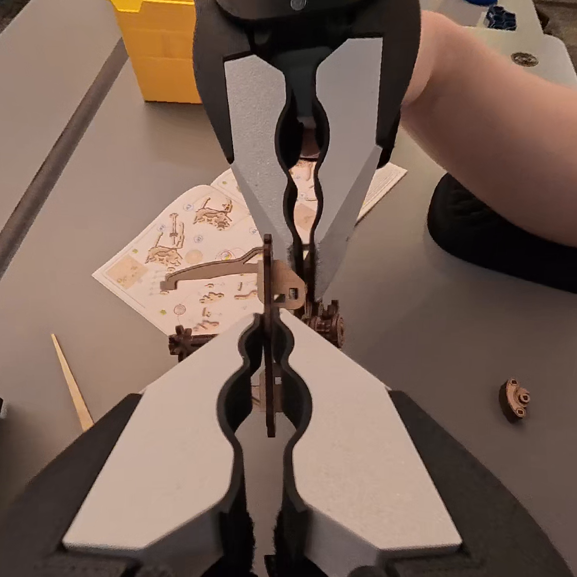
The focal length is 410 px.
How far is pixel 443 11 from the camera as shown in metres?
0.776

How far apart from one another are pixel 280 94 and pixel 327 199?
0.156ft

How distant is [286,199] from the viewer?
0.585 feet

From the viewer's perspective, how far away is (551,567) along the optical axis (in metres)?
0.057

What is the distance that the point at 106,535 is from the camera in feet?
0.195

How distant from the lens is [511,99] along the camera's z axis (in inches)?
12.57

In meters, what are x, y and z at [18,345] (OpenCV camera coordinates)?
(-0.212, 0.045, 0.312)

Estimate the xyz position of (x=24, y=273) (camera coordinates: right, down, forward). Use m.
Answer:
(-0.229, -0.011, 0.354)

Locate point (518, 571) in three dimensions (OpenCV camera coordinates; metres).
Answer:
(0.034, 0.042, 0.057)

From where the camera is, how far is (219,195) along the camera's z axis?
41.7 cm

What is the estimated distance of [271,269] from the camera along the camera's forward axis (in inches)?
6.36

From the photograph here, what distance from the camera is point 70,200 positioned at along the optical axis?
0.411m

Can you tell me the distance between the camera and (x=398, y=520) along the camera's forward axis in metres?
0.064
